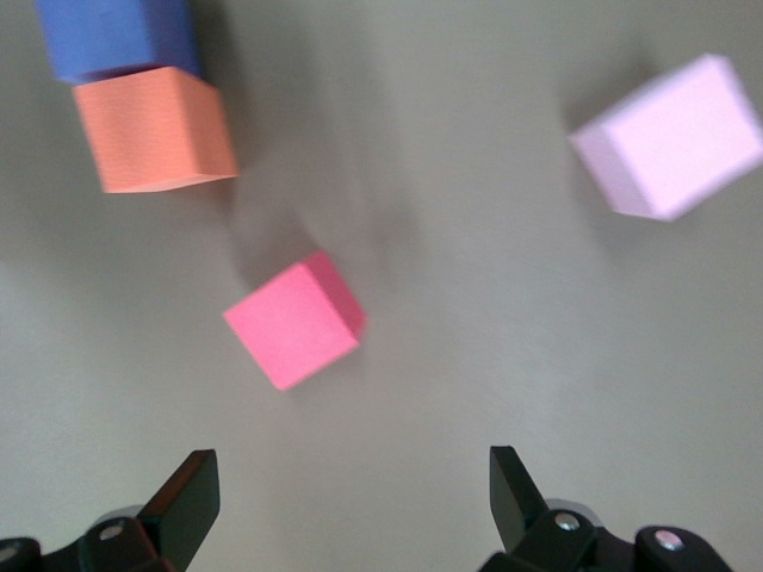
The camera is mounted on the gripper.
What's the along-axis gap between the gripper tips and the pink block near (303, 321), in centimetres? Digits only.
11.7
The pink block near (303, 321), left or right of the fingertips, and how much, in centimetres?
3.7 left
how to center the jaws on the orange block near (155, 124)? left or right, up or down, how much
(in centimetres)
11.6 left / 13.9 up
how far do I still have to push forward to be even with the orange block near (155, 124)
(in centimetres) Digits only.
10.9
by how far is the pink block near (303, 321) above or below the gripper axis in the wrist cam image
(in centimetres)
2.6 up
